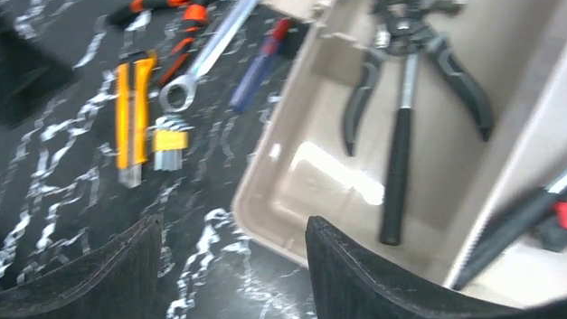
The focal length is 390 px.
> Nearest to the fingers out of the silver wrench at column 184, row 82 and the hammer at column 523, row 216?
The hammer is the closer one.
